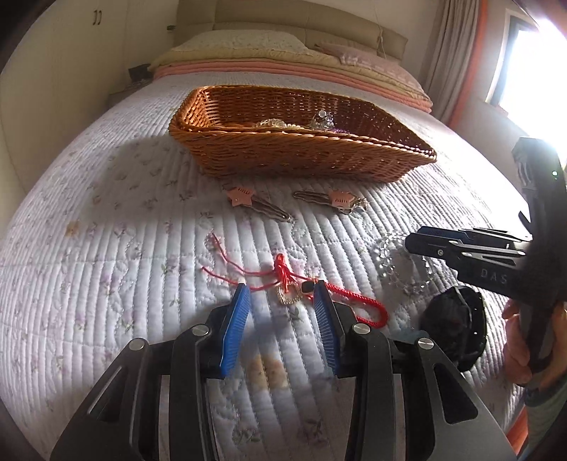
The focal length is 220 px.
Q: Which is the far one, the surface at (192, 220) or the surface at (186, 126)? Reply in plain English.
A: As for the surface at (192, 220) and the surface at (186, 126), the farther away is the surface at (192, 220).
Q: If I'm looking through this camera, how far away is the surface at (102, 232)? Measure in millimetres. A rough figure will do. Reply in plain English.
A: Along the camera's viewing axis, the surface at (102, 232) is 139 mm out.
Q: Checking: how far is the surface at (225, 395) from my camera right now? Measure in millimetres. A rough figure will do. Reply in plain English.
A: The surface at (225, 395) lies at roughly 88 mm from the camera.
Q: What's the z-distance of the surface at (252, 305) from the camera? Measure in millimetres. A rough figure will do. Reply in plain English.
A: The image puts the surface at (252, 305) at a depth of 127 mm.
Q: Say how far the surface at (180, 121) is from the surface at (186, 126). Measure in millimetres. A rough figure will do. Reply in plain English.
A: Measured in 3D, the distance from the surface at (180, 121) to the surface at (186, 126) is 14 mm.
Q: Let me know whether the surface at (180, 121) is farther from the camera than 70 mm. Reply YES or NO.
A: YES.
